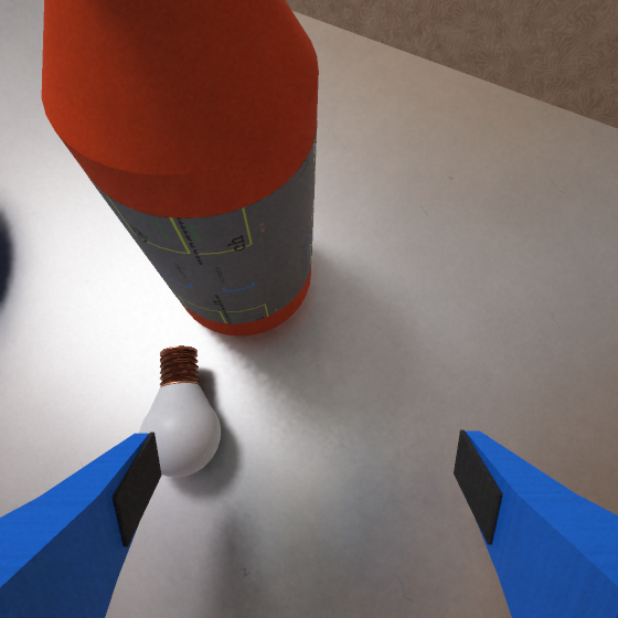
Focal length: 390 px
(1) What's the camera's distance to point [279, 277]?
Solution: 128 mm
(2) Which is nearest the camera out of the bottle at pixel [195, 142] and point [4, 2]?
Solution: the bottle at pixel [195, 142]
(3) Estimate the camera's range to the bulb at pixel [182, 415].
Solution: 125 mm
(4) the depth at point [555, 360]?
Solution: 160 mm
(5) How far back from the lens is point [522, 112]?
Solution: 215 mm
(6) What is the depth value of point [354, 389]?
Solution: 154 mm
